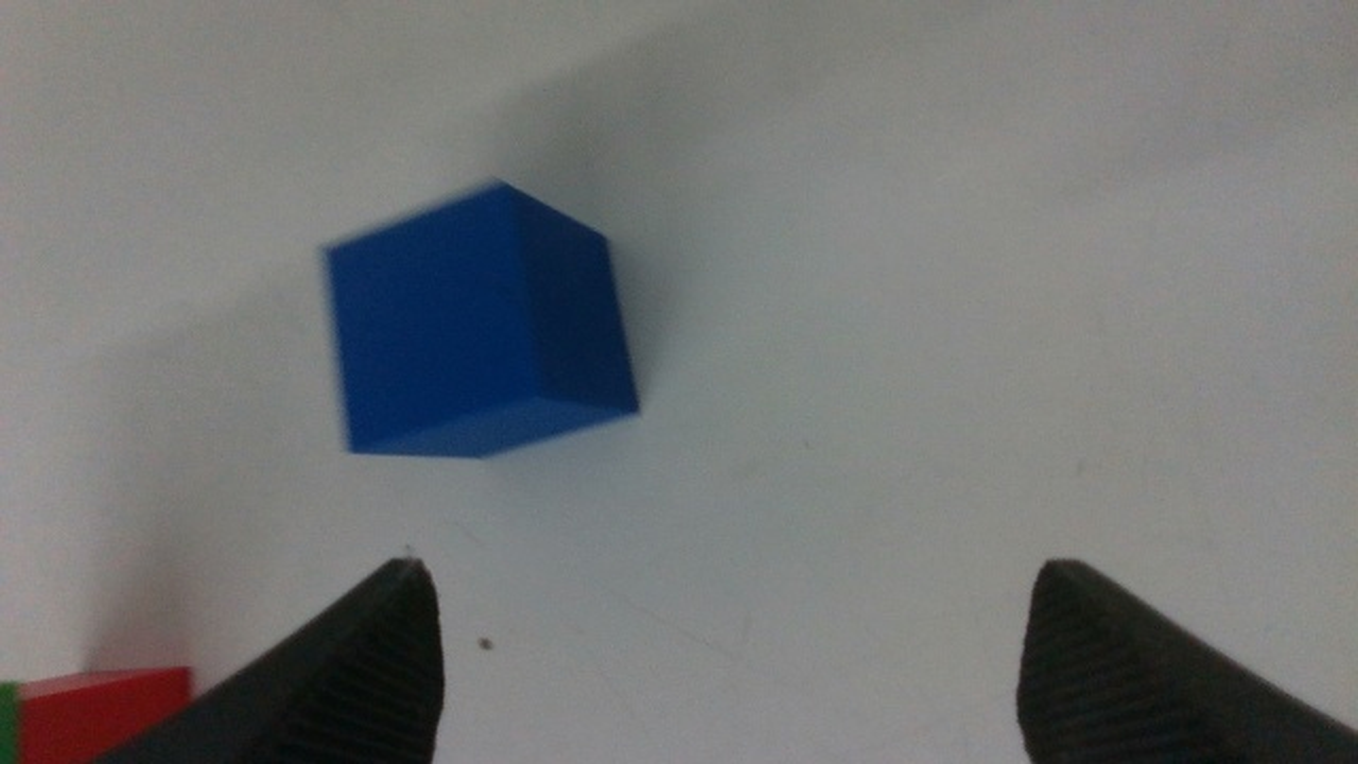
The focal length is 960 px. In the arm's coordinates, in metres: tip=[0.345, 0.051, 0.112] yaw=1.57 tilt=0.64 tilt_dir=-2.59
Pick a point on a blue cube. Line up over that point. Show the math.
Blue cube: pixel (474, 298)
Where the gripper would land: (876, 612)
Gap right in the image ≈ -0.074 m
Gap up in the image ≈ 0.066 m
Image right, in the arm's axes = (cos(yaw), sin(yaw)) = (cos(1.57), sin(1.57)) = (0.001, 1.000)
Image up, in the arm's axes = (-sin(yaw), cos(yaw)) = (-1.000, 0.001)
Move = gap right * image right + gap up * image up = -0.074 * (0.001, 1.000) + 0.066 * (-1.000, 0.001) = (-0.066, -0.074) m
Goal = tip + move = (0.345, 0.051) + (-0.066, -0.074) = (0.279, -0.023) m
Distance to move = sqrt((-0.066)^2 + (-0.074)^2) = 0.099 m
Lined up already (within 0.02 m)? 0.099 >= 0.02, so no
